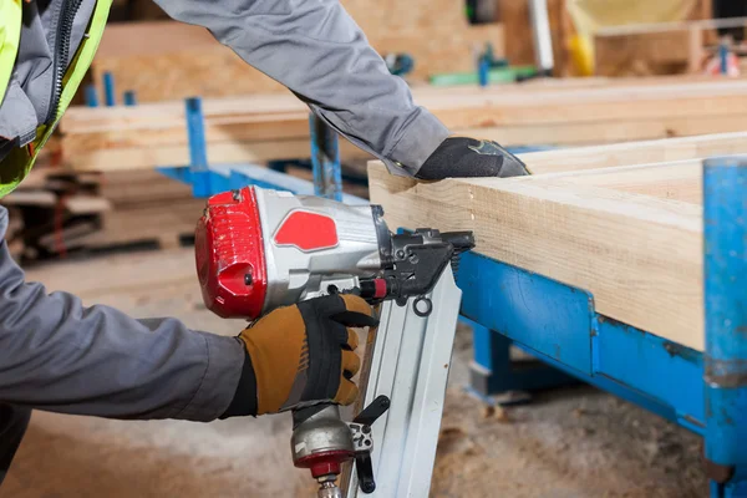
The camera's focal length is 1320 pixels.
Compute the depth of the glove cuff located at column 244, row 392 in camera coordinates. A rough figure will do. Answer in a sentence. Seen from the camera, the glove cuff located at column 244, row 392 lies at a depth of 130 centimeters.
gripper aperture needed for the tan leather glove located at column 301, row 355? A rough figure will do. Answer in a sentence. The physical width of the tan leather glove located at column 301, row 355 comes out to 11 centimeters.
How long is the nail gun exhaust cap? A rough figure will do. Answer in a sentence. The actual length of the nail gun exhaust cap is close to 13 centimeters.
